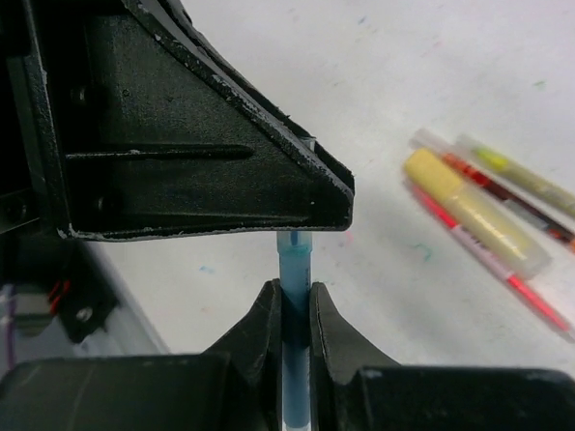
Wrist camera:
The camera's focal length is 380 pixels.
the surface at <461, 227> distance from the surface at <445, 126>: 3 inches.
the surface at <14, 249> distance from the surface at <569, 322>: 18 inches.
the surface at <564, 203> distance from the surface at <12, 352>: 23 inches.
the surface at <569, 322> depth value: 9 inches.
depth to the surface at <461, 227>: 10 inches.
